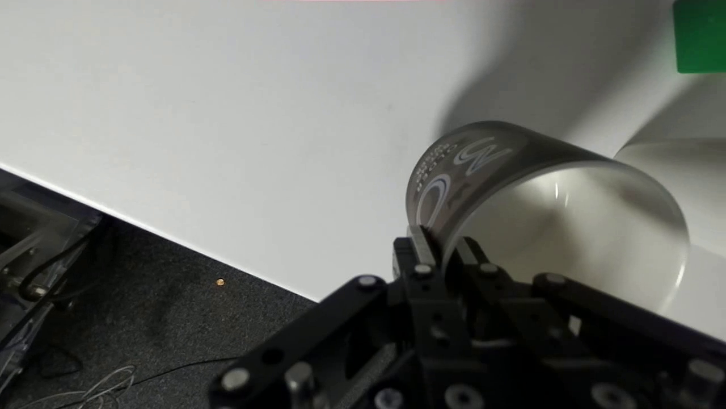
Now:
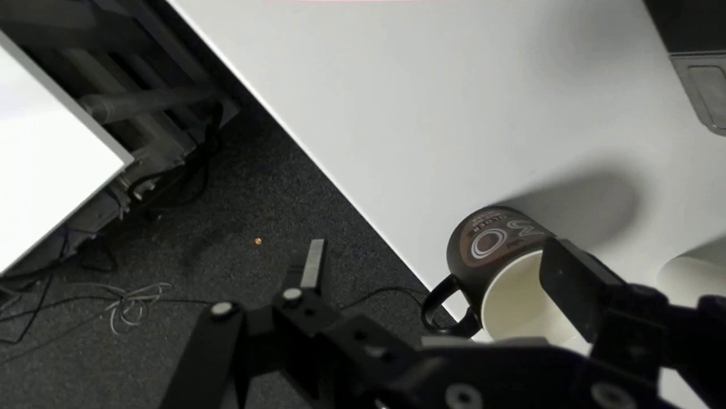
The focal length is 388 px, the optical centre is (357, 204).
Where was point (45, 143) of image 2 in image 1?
out of view
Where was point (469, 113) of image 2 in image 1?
[266, 54]
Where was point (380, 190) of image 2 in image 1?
[192, 202]
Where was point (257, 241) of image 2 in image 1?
[219, 282]
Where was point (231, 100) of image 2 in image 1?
hidden
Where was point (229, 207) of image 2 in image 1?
[176, 259]
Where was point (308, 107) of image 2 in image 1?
[20, 125]
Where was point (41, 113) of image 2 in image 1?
out of view
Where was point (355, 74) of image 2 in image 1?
[66, 53]
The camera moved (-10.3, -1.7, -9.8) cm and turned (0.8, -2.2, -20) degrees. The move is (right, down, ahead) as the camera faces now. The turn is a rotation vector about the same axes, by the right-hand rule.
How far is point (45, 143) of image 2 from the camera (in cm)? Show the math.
Match in image 1: out of view, so can't triangulate
Depth ≈ 43.7 cm
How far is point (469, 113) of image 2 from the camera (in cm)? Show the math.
Match in image 1: (266, 54)
Lens distortion: small
Corrected for the turn = (266, 54) rotated by (-0.8, 2.2, 20) degrees = (337, 42)
Shift in x = 337 - 469 = -132 px
Pixels from centre = 337 - 357 = -20 px
Depth = (focal length · move right - pixels from centre · move ahead) / shift = (388 · (-10.3) - (-20) · (-9.8)) / (-132) = (-3996.4 - 196) / (-132) = -4192.4 / (-132) = 31.8 cm
